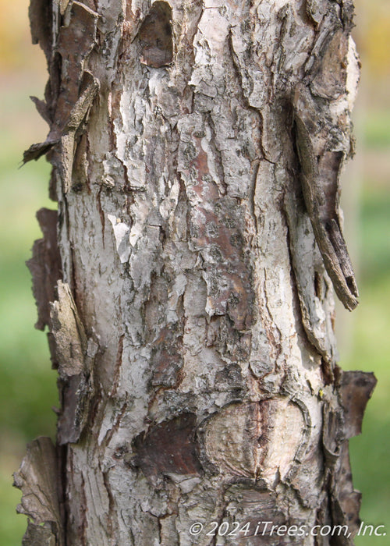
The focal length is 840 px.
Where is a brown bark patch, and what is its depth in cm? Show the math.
Pixel: (45, 266)
Endpoints: (42, 328), (47, 208)
Span in the image = √((47 − 42)² + (328 − 208)²) = 120 px
True span ≈ 5.3 cm
Distance from the camera = focal length × true span / span in the image = 840 × 5.3 / 120 = 37.1 cm
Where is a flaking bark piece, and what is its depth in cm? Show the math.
Pixel: (323, 189)
Endpoints: (303, 85), (346, 308)
Span in the image = √((346 − 303)² + (308 − 85)²) = 227 px
True span ≈ 8.8 cm
Distance from the camera = focal length × true span / span in the image = 840 × 8.8 / 227 = 32.6 cm
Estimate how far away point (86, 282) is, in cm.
33.8
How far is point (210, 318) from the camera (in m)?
0.319
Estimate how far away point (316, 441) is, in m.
0.340
